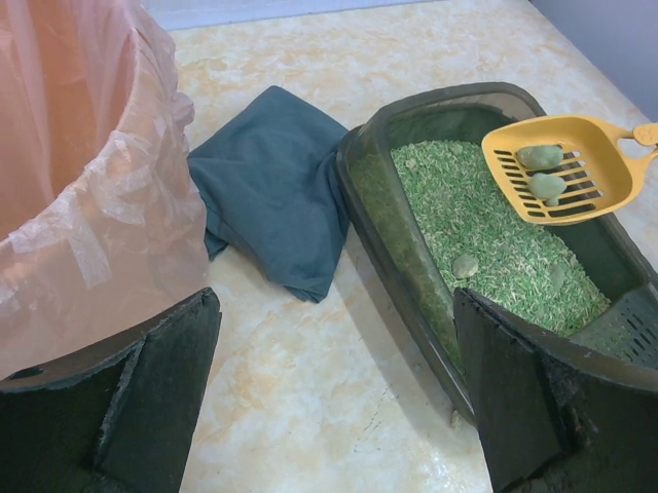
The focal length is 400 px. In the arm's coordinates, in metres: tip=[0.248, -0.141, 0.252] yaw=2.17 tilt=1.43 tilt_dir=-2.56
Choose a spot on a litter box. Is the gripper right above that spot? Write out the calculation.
Litter box: at (460, 112)
Where the gripper would land: (292, 410)
Gap right in the picture ≈ 0.171 m
Gap up in the picture ≈ 0.323 m
Picture right, in the arm's axes = (cos(yaw), sin(yaw)) = (cos(2.17), sin(2.17)) = (-0.564, 0.826)
Picture up, in the arm's axes = (-sin(yaw), cos(yaw)) = (-0.826, -0.564)
Move = gap right × picture right + gap up × picture up = 0.171 × (-0.564, 0.826) + 0.323 × (-0.826, -0.564) = (-0.363, -0.041) m
Target = tip + move = (0.248, -0.141) + (-0.363, -0.041) = (-0.115, -0.182) m
Distance to move = √((-0.363)² + (-0.041)²) = 0.365 m
Lined up (within 0.02 m)? 0.365 ≥ 0.02, so no
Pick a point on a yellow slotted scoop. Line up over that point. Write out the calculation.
Yellow slotted scoop: at (604, 179)
Where the gripper would land: (292, 410)
Gap right in the picture ≈ 0.243 m
Gap up in the picture ≈ 0.168 m
Picture right, in the arm's axes = (cos(yaw), sin(yaw)) = (cos(2.17), sin(2.17)) = (-0.564, 0.826)
Picture up, in the arm's axes = (-sin(yaw), cos(yaw)) = (-0.826, -0.564)
Move = gap right × picture right + gap up × picture up = 0.243 × (-0.564, 0.826) + 0.168 × (-0.826, -0.564) = (-0.276, 0.106) m
Target = tip + move = (0.248, -0.141) + (-0.276, 0.106) = (-0.028, -0.035) m
Distance to move = √((-0.276)² + 0.106²) = 0.296 m
Lined up already (within 0.02 m)? 0.296 ≥ 0.02, so no
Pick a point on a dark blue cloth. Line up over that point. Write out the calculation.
Dark blue cloth: at (263, 174)
Where the gripper would land: (292, 410)
Gap right in the picture ≈ -0.047 m
Gap up in the picture ≈ 0.218 m
Picture right, in the arm's axes = (cos(yaw), sin(yaw)) = (cos(2.17), sin(2.17)) = (-0.564, 0.826)
Picture up, in the arm's axes = (-sin(yaw), cos(yaw)) = (-0.826, -0.564)
Move = gap right × picture right + gap up × picture up = -0.047 × (-0.564, 0.826) + 0.218 × (-0.826, -0.564) = (-0.154, -0.162) m
Target = tip + move = (0.248, -0.141) + (-0.154, -0.162) = (0.094, -0.303) m
Distance to move = √((-0.154)² + (-0.162)²) = 0.224 m
Lined up already (within 0.02 m)? 0.224 ≥ 0.02, so no
